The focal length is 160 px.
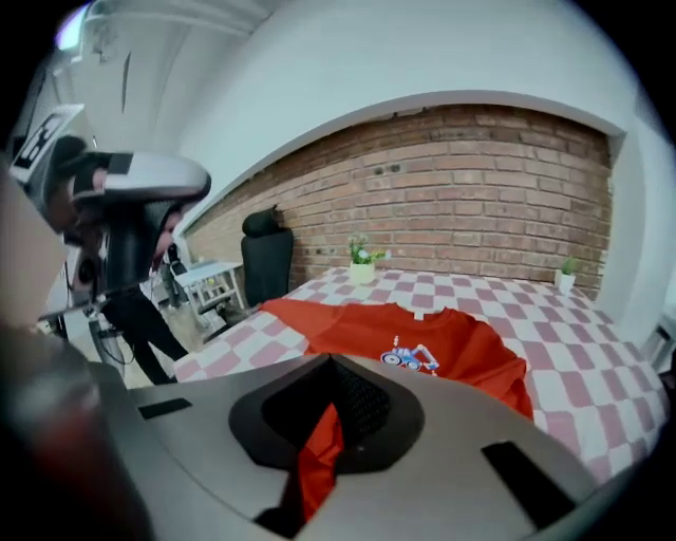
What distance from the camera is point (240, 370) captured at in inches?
10.97

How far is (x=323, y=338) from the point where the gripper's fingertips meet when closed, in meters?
0.26

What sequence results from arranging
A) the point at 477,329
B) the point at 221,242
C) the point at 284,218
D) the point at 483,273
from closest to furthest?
the point at 477,329
the point at 483,273
the point at 284,218
the point at 221,242

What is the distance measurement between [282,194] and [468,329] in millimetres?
1097

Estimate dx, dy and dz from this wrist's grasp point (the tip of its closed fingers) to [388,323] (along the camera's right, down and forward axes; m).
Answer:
(0.134, 0.060, 0.251)

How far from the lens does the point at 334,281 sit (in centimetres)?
68.3

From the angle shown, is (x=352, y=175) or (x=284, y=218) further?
(x=284, y=218)

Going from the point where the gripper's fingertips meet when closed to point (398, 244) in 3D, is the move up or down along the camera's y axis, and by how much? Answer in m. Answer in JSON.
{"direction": "up", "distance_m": 0.194}

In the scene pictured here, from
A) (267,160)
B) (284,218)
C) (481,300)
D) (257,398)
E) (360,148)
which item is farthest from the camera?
(284,218)

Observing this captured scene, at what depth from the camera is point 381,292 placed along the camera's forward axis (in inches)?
21.11

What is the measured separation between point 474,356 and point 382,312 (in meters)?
0.23

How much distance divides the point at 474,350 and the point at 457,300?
232 mm

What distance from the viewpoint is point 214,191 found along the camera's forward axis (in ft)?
3.76

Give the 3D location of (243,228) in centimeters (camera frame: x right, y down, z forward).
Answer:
(-64.0, -33.5, 101.3)

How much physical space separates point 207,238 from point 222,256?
536 mm

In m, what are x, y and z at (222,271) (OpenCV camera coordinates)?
(-1.037, -0.048, 1.303)

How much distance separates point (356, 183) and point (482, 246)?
0.60 metres

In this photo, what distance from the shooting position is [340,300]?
0.52 m

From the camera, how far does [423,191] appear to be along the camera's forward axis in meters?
0.55

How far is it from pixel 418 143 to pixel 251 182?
113.1 centimetres

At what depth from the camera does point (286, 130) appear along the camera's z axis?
598mm

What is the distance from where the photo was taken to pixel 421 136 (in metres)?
0.46

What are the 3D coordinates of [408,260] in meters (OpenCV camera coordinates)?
(0.333, -0.070, 0.677)

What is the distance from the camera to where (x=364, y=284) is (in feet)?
2.00

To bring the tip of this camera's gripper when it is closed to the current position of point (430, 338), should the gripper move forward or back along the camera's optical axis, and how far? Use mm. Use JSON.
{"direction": "forward", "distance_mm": 188}

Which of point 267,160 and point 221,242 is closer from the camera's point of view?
point 267,160

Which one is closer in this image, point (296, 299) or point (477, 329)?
point (477, 329)
